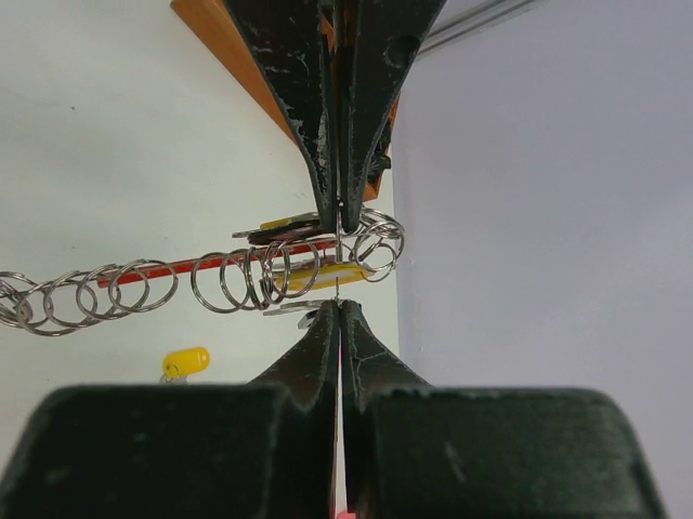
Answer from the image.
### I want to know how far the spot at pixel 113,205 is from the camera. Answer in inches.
It's about 14.0in away.

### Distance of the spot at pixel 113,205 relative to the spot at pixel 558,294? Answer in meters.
Best guess: 0.564m.

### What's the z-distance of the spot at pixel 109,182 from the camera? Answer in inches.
That's 14.1in.

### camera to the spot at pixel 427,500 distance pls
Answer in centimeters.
I'd estimate 2.9cm.

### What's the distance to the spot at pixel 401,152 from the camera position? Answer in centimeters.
Estimated at 81.2cm.

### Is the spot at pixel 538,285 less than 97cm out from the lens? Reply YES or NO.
YES.

